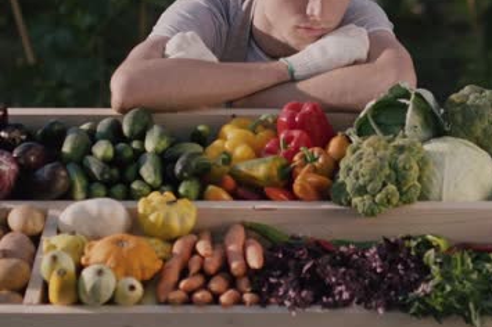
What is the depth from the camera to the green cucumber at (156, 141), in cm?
436.7
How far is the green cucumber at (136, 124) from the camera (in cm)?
448.4
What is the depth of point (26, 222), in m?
4.05
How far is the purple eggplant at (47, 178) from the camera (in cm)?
419.1
